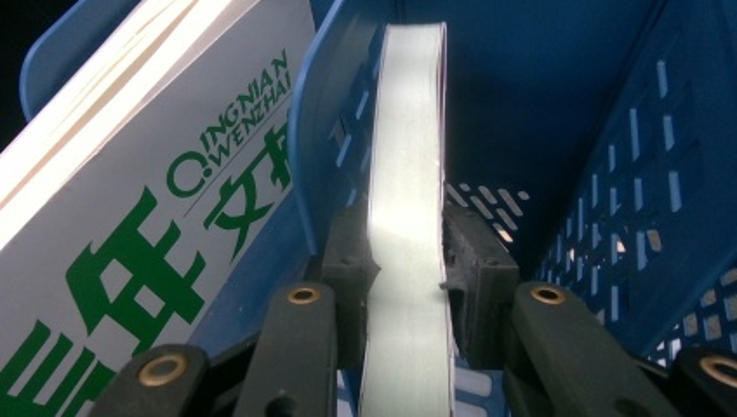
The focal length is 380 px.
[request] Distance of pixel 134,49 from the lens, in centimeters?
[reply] 11.3 centimeters
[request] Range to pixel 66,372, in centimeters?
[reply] 10.2 centimeters
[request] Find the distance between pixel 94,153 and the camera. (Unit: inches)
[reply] 3.7 inches
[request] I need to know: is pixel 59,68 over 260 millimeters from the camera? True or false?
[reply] false
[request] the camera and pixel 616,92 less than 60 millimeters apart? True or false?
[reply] false
